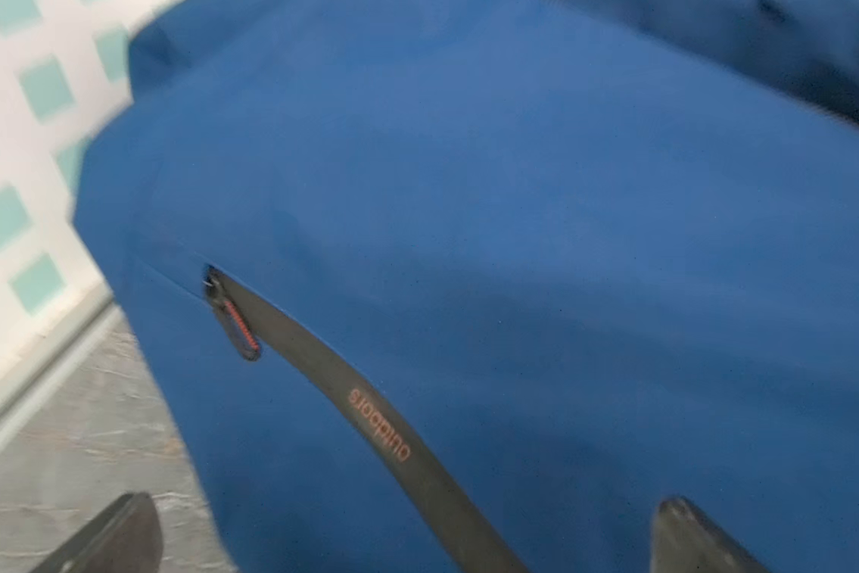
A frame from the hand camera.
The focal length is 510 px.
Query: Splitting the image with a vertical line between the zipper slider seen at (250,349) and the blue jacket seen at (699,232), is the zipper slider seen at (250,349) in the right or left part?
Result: left
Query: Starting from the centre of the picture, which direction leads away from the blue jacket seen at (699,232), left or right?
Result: left
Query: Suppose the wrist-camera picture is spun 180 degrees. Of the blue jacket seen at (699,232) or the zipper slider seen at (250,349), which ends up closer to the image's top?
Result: the zipper slider
